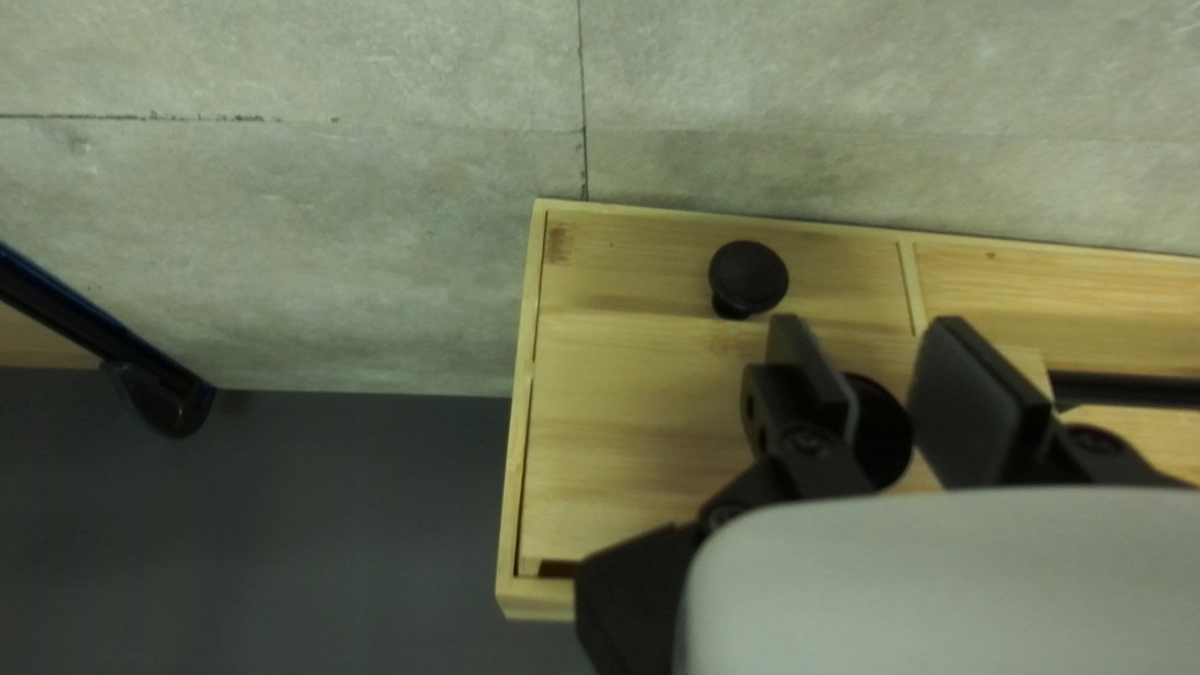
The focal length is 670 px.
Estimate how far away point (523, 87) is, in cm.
23.4
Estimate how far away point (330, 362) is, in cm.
47.9
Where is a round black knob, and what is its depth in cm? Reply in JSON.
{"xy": [747, 270], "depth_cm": 22.7}
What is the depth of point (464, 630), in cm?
49.1
